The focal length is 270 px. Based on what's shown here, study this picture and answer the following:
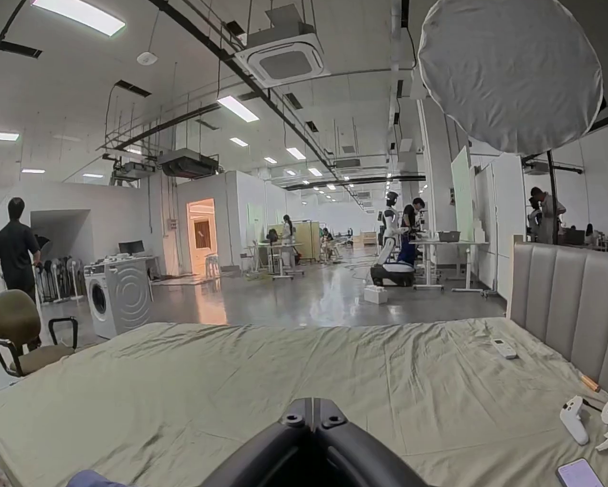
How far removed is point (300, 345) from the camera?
0.985 m

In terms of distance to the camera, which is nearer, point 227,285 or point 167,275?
point 227,285

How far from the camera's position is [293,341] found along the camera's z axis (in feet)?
3.368

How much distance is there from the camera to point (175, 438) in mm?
448

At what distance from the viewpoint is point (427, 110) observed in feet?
18.210

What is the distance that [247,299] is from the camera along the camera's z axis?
4293mm

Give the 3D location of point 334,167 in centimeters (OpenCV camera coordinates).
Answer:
(92.4, -235.5, 814.3)

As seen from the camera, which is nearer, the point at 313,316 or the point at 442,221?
the point at 313,316

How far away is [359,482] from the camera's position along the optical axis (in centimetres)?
5.2

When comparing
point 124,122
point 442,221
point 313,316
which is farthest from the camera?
point 124,122

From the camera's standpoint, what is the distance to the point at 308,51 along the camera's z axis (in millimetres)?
2956

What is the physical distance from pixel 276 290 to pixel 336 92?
5744 millimetres

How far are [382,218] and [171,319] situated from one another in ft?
11.821

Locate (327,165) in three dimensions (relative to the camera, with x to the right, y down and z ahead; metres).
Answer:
(0.683, -2.381, 8.048)

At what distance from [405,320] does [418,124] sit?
6.135 m

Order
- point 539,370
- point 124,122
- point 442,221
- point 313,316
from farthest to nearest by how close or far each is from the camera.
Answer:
point 124,122 → point 442,221 → point 313,316 → point 539,370

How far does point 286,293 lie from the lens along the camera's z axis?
14.687ft

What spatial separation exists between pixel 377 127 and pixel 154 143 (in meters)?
6.863

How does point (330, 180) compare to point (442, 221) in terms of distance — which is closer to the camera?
point (442, 221)

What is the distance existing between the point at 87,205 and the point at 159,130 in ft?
9.407

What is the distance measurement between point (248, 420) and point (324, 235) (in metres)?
7.182

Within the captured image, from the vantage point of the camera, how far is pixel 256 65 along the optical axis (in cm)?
316.2

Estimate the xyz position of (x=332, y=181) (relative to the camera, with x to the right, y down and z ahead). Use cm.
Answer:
(82.8, -186.4, 794.0)
